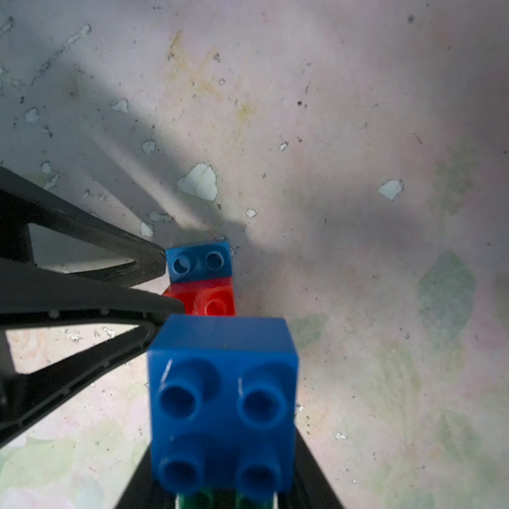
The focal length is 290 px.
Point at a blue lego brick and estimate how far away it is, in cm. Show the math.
Position in the image: (196, 262)
Edges: (168, 265), (230, 258)
Span in pixels = √((230 − 168)² + (265 − 258)²) = 62 px
Actual span ≈ 3.0 cm
Distance from the camera = focal length × actual span / span in pixels = 290 × 3.0 / 62 = 14.0 cm
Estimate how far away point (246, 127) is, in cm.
15.0
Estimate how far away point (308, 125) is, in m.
0.149
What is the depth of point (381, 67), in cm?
14.4
